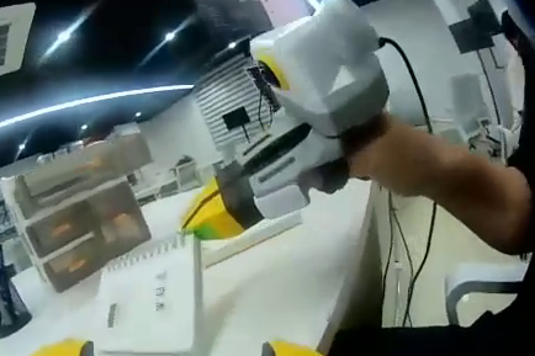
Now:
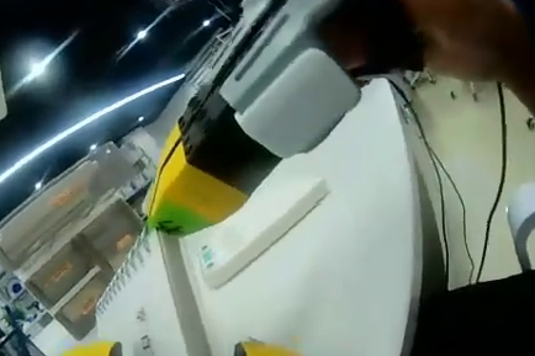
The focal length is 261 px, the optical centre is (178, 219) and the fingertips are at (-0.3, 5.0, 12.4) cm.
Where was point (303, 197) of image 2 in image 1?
[283, 220]
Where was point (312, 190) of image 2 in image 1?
[289, 217]
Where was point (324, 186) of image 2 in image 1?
[299, 217]
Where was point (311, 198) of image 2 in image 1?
[288, 222]
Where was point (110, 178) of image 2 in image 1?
[122, 162]
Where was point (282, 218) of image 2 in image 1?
[265, 230]
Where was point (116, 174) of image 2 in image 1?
[126, 161]
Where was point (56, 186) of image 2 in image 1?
[73, 154]
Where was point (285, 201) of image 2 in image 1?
[269, 222]
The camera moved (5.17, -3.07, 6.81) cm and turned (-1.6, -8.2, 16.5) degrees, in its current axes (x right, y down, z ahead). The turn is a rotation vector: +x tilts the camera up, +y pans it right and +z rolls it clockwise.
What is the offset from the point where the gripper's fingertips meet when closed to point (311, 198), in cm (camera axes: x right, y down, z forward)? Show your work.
Same point in image 1: (288, 222)
Lens distortion: significant, but it mostly cancels in the depth
Corrected for the turn = (288, 222) rotated by (1.6, 8.2, -16.5) degrees = (330, 175)
Disparity in y = 175 - 198 = -23 px
Pixels from centre = 175 - 219 = -44 px
Depth = (focal length × move down - pixels from centre × move ahead) / disparity = (261 × (-3.07) - (-44) × 6.81) / (-23) = (-801.27 - (-299.64)) / (-23) = -501.63 / (-23) = 21.8 cm
Right of the camera ≈ 12.3 cm
Down from the camera ≈ -1.9 cm
Offset = (right, down, depth) - fingertips = (12.3, -1.9, 21.8) - (-0.3, 5.0, 12.4) = (12.6, -6.9, 9.4) cm
Between the fingers? no
